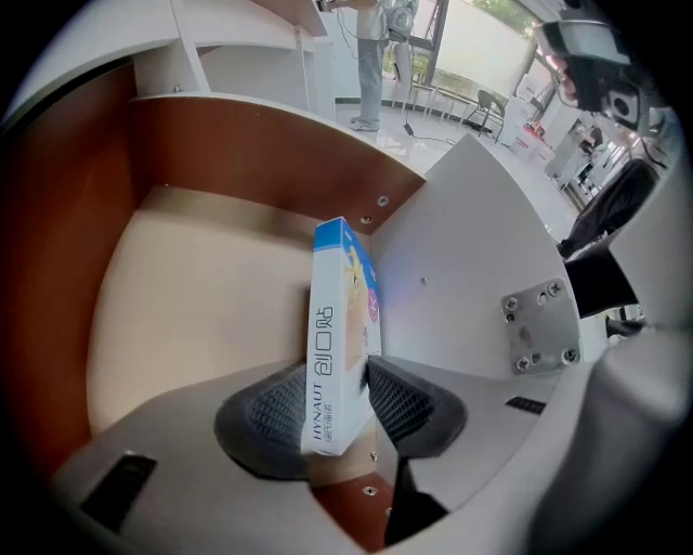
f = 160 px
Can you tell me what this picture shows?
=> A fisheye view shows a gripper with black textured pads holding a white and blue box in a brown and white compartment, with a bright room and a standing person in the background.
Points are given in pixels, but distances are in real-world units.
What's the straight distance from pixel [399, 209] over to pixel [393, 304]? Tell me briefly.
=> About 9.4 cm.
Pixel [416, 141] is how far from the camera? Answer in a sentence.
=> The camera is 114.8 cm from pixel [416, 141].
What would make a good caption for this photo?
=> A gripper holds a slim white and blue box above an open wooden compartment.
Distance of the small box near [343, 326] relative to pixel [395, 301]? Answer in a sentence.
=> I get 7.3 cm.
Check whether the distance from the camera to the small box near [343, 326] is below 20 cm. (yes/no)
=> Yes.
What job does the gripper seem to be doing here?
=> Picking up or placing a box
